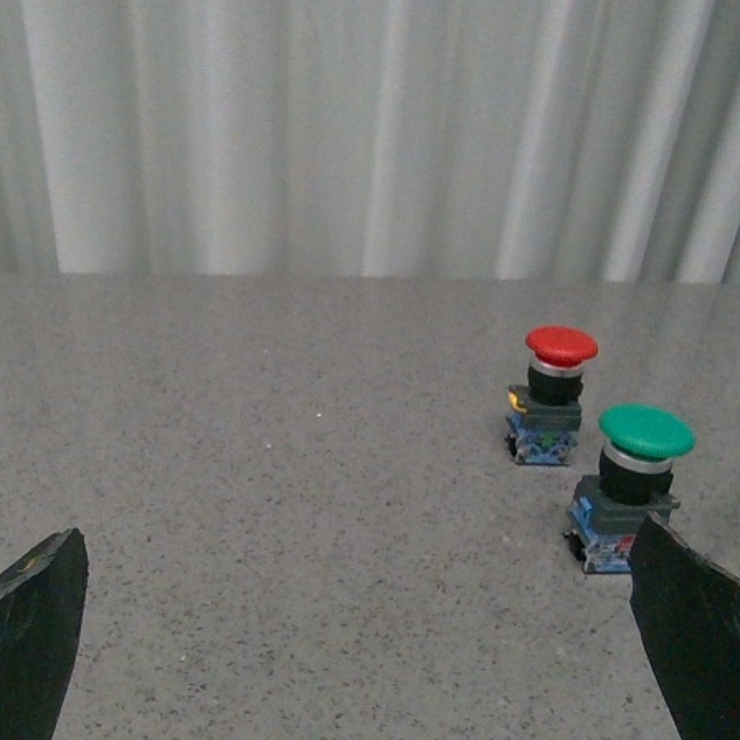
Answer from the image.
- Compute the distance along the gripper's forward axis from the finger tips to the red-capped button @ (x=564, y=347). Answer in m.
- Depth-wise, along the approach, the red-capped button @ (x=564, y=347) lies in front of the fingers by 0.244 m.
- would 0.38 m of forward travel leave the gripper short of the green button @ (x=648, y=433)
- no
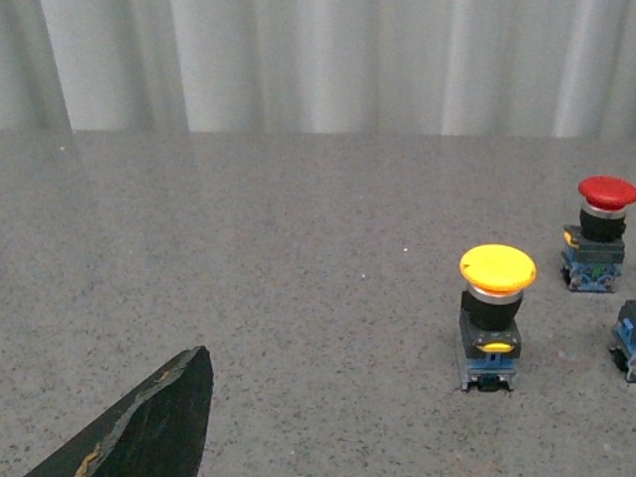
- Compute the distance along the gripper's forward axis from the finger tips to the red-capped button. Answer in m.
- Depth-wise, along the approach, the red-capped button lies in front of the fingers by 0.247 m.
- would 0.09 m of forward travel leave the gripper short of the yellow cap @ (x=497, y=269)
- yes
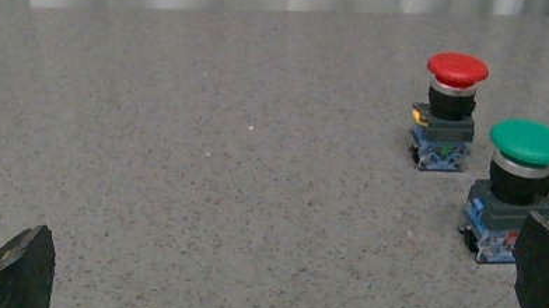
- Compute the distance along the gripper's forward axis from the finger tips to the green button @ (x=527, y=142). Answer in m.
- Depth-wise, along the approach, the green button @ (x=527, y=142) lies in front of the fingers by 0.159 m.
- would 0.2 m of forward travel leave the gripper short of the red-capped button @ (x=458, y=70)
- yes
